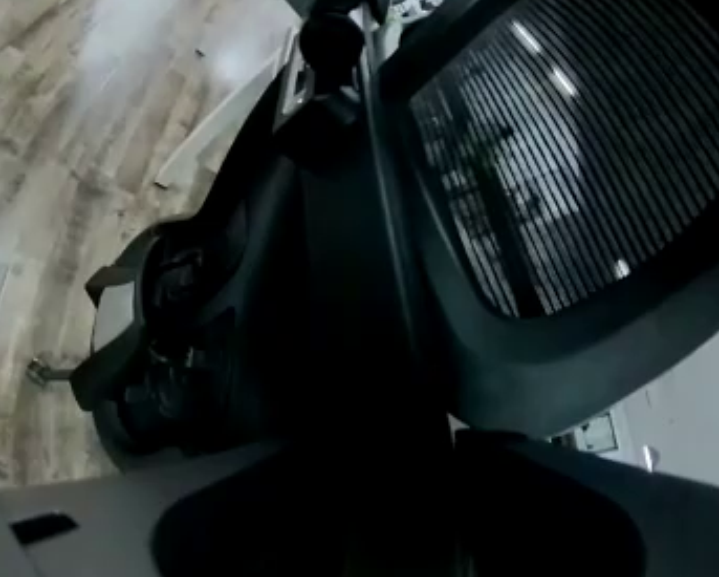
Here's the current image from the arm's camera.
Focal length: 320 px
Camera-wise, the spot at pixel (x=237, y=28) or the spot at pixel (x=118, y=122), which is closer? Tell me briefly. The spot at pixel (x=118, y=122) is nearer the lens.
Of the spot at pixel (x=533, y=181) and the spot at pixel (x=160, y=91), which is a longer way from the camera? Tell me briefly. Farther: the spot at pixel (x=160, y=91)
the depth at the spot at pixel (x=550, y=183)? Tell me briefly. Depth: 10.0 cm.
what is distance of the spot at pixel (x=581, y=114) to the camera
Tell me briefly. Somewhere near 9.5 cm.
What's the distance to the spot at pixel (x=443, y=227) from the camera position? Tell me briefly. That's 11.6 cm.
